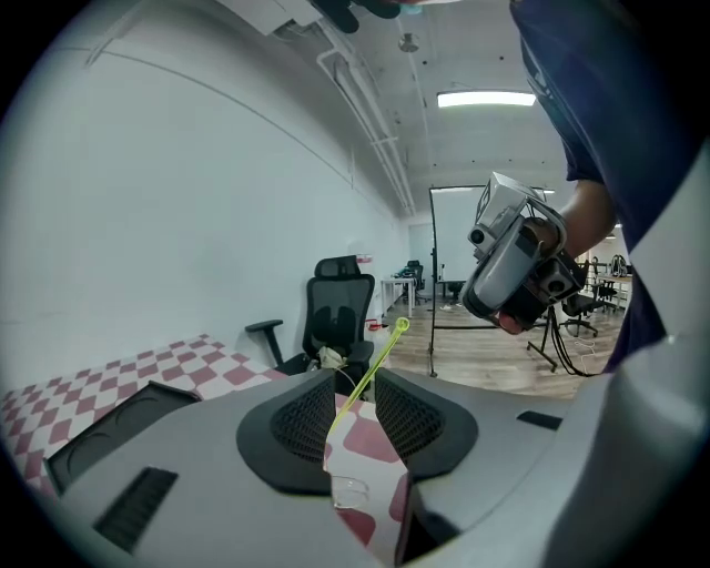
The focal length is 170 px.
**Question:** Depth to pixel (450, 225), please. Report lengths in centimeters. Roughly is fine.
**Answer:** Its depth is about 135 cm.

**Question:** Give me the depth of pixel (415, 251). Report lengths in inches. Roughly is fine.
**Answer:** Estimated at 183 in.

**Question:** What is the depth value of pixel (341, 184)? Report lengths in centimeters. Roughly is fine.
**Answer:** Its depth is about 179 cm.

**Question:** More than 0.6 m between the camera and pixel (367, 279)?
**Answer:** Yes

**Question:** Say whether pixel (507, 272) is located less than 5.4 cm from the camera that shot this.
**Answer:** No

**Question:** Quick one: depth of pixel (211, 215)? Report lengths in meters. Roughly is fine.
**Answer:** I'd estimate 0.63 m.

